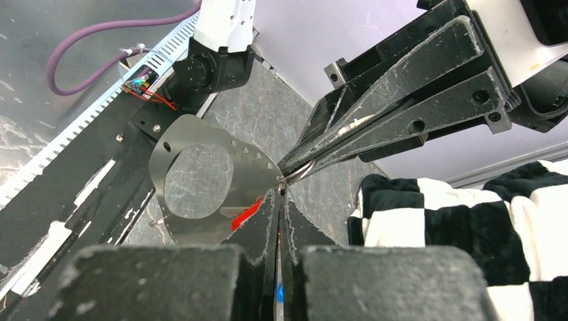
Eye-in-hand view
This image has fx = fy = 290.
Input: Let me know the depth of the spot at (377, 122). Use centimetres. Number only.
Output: 16.0
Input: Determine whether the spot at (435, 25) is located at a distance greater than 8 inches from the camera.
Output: No.
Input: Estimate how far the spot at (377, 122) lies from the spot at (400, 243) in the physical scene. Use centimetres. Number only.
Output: 46.8
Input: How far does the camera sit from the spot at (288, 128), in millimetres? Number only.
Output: 634
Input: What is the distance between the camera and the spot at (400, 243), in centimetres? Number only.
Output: 55.6
